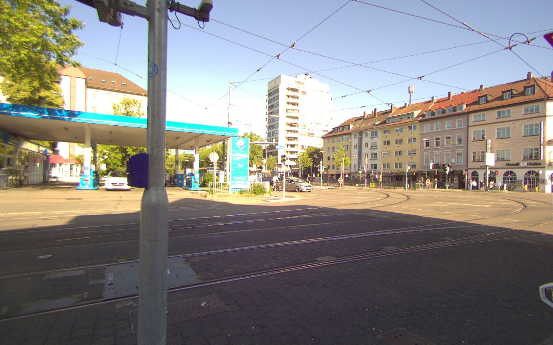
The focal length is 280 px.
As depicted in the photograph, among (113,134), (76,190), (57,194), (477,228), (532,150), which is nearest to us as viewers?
(477,228)

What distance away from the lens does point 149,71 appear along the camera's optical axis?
1555 millimetres

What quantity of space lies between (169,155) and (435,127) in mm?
53793

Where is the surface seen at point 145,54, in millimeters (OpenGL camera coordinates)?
(-744, 645, -1587)

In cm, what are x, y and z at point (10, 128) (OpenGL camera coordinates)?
(-2244, 368, -2377)

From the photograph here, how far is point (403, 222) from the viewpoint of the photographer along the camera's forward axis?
330 inches

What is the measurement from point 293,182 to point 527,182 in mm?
42857

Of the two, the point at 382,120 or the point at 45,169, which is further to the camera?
the point at 382,120

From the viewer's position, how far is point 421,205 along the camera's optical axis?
43.6 feet

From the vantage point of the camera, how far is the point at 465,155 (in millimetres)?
54946

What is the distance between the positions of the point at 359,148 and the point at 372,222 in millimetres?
73252

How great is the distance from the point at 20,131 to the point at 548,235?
35.0 metres

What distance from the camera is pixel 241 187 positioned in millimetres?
19014

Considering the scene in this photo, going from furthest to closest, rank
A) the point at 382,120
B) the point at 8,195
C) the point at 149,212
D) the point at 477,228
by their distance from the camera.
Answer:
the point at 382,120
the point at 8,195
the point at 149,212
the point at 477,228

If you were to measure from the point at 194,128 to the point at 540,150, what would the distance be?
53614 millimetres

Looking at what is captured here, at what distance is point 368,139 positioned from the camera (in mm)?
75659

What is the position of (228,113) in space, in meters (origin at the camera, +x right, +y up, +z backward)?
(-5.69, 6.75, -32.46)

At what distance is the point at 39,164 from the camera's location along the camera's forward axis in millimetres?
33253

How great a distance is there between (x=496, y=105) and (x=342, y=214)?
184 feet

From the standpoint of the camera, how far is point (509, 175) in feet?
160

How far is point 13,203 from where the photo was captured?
41.0 ft

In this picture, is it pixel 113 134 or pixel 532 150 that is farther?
pixel 532 150

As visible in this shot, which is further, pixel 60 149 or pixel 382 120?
pixel 382 120
